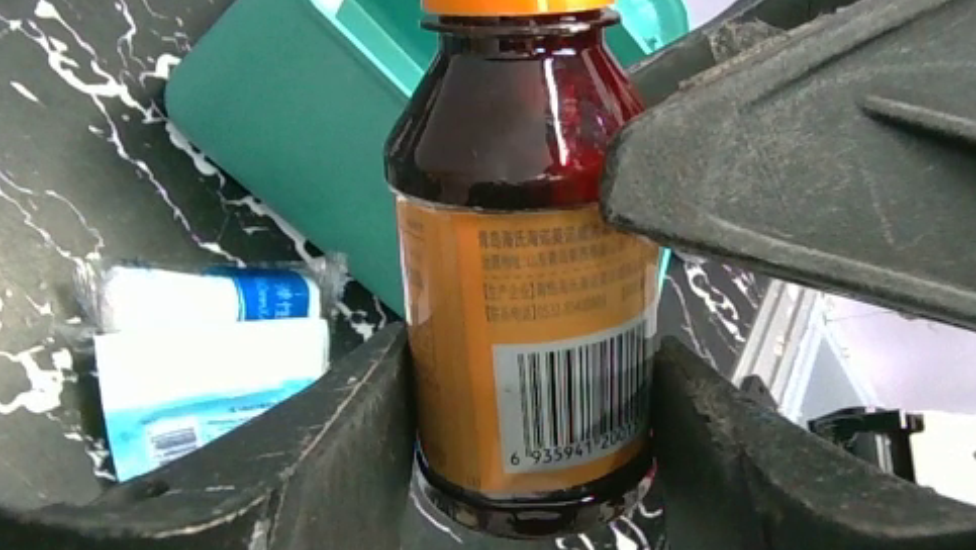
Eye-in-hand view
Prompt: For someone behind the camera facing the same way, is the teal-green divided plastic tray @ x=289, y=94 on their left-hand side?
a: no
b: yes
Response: b

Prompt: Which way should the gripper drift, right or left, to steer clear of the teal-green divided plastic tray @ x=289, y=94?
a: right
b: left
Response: a

